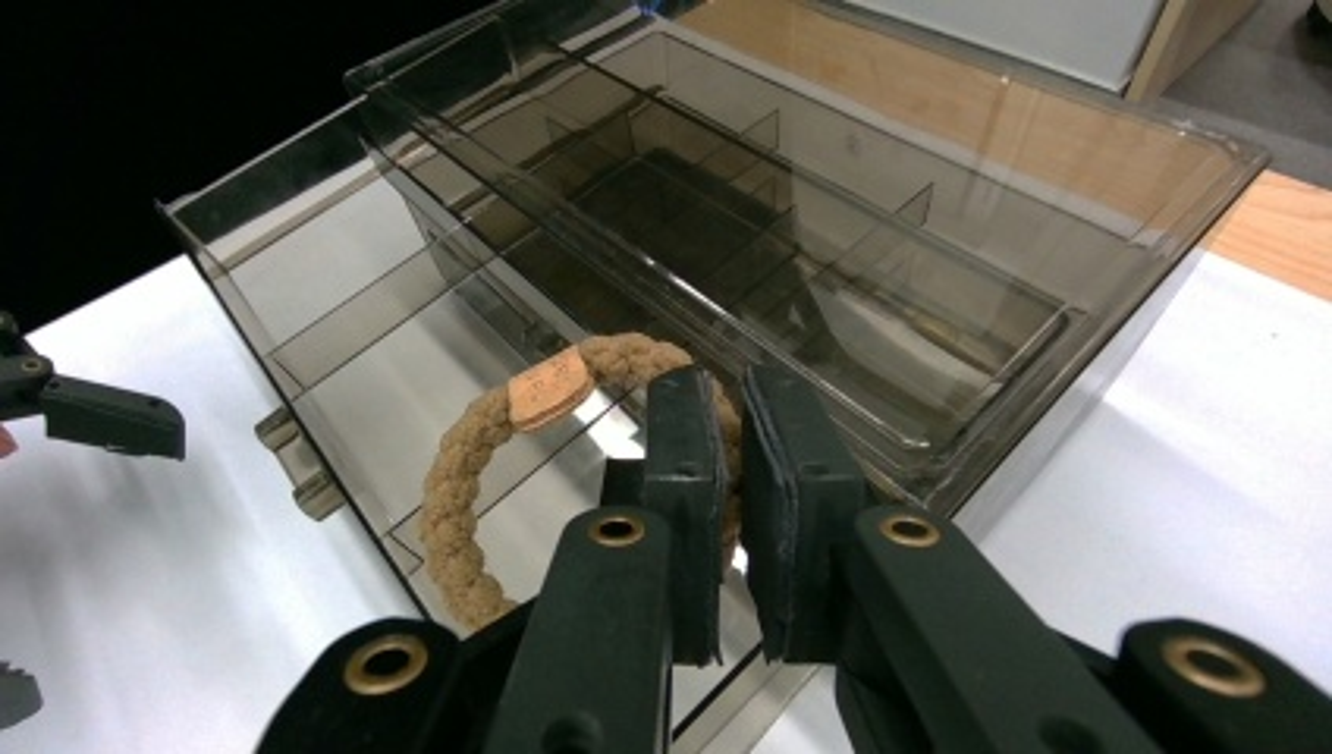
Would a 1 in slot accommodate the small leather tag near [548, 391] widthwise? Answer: yes
